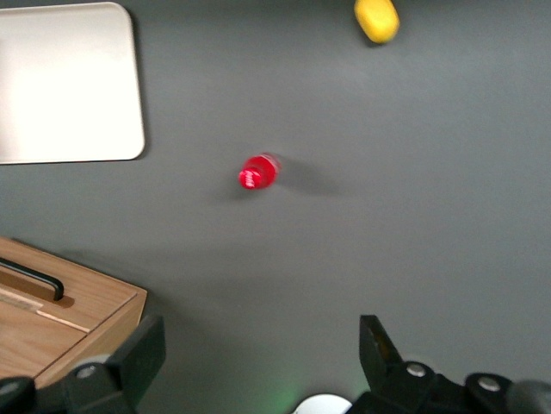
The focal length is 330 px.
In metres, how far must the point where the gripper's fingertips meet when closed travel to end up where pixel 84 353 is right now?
0.467

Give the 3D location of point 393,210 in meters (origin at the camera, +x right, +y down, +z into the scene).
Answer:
(0.209, 0.007, 0.613)

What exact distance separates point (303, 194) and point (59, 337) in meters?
0.449

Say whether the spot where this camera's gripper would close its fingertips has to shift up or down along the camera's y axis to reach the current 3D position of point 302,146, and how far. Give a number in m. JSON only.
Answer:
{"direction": "up", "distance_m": 0.164}

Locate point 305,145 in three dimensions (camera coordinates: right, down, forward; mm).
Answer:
(46, -112, 600)

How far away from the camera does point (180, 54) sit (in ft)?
1.908

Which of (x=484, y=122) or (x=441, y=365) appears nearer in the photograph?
(x=484, y=122)

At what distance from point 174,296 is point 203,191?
230 millimetres

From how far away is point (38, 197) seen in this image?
0.658 m

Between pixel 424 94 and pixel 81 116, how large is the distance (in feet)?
2.040

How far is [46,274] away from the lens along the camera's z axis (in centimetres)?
60.3

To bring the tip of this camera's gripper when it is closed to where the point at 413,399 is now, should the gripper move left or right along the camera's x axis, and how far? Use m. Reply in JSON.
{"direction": "right", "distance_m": 0.044}

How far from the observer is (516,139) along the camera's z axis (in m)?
0.571

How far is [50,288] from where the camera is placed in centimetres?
57.0

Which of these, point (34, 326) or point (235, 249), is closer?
point (34, 326)

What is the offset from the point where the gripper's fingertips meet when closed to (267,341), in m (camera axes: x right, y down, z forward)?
(-0.016, 0.227, 0.533)

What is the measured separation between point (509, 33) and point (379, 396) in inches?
26.16

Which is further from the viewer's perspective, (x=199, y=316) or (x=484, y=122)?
(x=199, y=316)

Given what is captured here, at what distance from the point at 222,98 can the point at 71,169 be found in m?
0.329

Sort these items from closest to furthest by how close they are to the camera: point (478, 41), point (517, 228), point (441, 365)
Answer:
point (478, 41)
point (517, 228)
point (441, 365)

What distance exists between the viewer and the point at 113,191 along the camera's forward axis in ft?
2.114

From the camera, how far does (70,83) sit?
0.604 metres

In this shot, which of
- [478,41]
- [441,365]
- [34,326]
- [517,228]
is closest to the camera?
[34,326]

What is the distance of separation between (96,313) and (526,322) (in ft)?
2.607

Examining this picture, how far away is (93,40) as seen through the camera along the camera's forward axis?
586 millimetres

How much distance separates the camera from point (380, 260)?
2.080 feet

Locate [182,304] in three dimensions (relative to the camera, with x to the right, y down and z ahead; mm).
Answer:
(-202, 200, 685)
